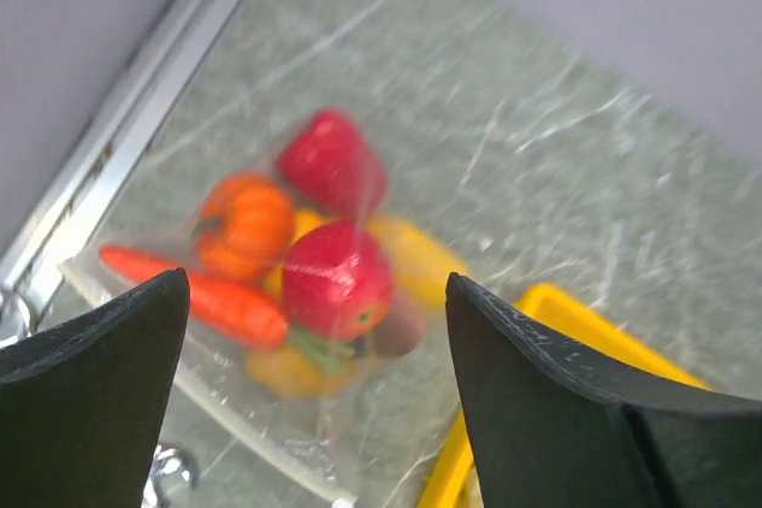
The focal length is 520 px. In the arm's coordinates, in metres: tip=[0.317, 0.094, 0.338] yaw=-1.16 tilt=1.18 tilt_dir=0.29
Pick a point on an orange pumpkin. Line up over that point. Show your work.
Orange pumpkin: at (244, 216)
Spot straight below the gripper: (237, 332)
Offset right in the image ≈ -0.001 m
Offset up in the image ≈ 0.080 m
Image right, in the arm's axes = (cos(yaw), sin(yaw)) = (cos(-1.16), sin(-1.16)) = (0.399, -0.917)
Image up, in the arm's axes = (-sin(yaw), cos(yaw)) = (0.917, 0.399)
Move = offset right × image right + offset up × image up = -0.001 × (0.399, -0.917) + 0.080 × (0.917, 0.399) = (0.073, 0.033) m
New position = tip + move = (0.317, 0.094) + (0.073, 0.033) = (0.390, 0.127) m
Distance to move = √(0.073² + 0.033²) = 0.080 m
Lined up before the move (within 0.02 m)? 0.080 ≥ 0.02, so no
